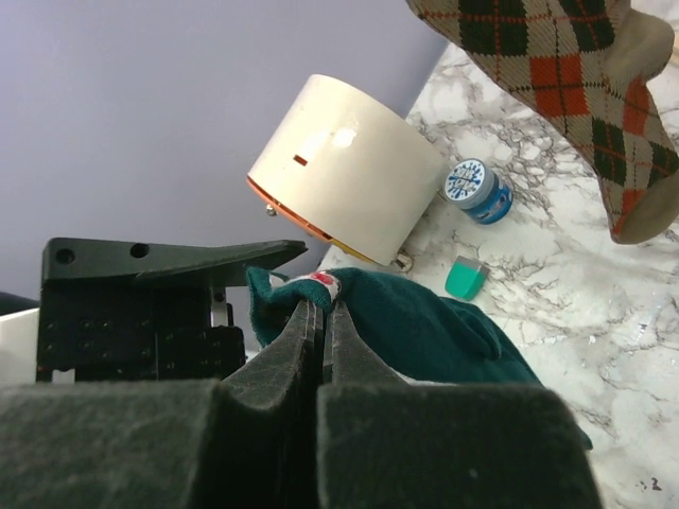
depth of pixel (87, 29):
22 in.
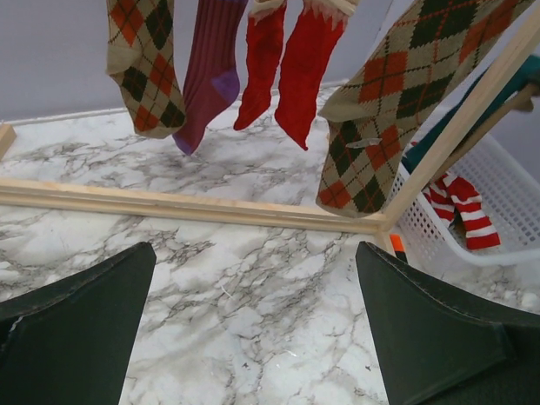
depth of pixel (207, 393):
14 in.
